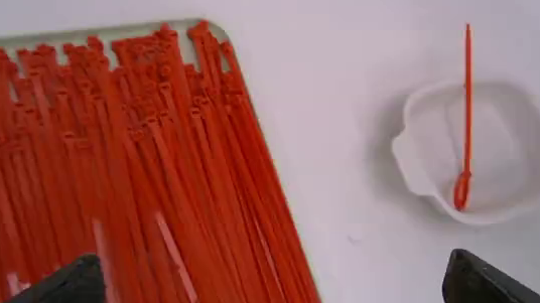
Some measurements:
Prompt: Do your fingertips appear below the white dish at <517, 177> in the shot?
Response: yes

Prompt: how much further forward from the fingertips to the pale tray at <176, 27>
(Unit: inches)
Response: approx. 12.1in

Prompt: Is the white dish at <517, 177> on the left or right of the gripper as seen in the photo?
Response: right

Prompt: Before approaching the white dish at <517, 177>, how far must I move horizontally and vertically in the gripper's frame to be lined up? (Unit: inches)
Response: 10.6in right, 6.5in down

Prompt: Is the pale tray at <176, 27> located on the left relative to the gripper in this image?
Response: yes

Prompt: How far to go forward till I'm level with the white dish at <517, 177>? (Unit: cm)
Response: approx. 29.5cm

